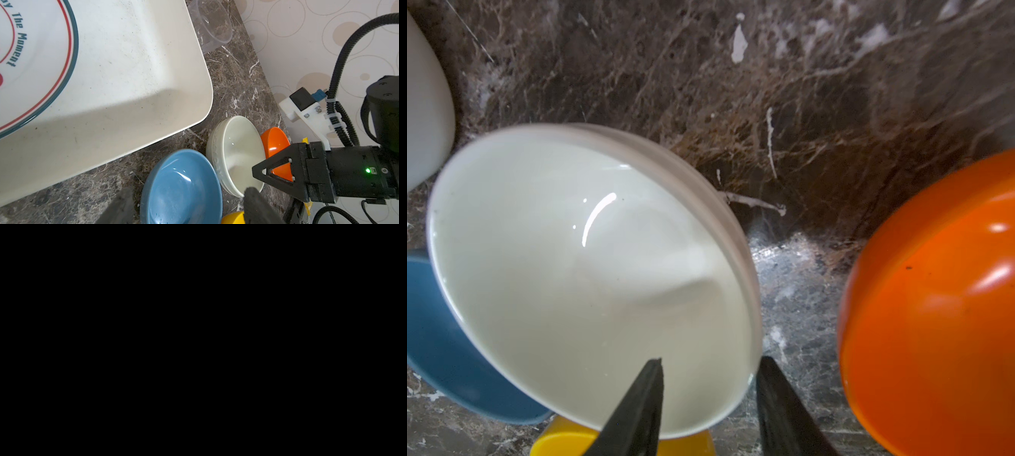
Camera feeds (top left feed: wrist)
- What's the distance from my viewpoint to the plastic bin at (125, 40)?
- 28 cm
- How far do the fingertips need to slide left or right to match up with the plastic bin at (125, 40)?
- left 9 cm
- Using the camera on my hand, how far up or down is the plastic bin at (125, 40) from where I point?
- up 3 cm
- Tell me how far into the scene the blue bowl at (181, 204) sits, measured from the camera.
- 25 cm
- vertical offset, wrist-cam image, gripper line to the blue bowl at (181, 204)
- down 15 cm
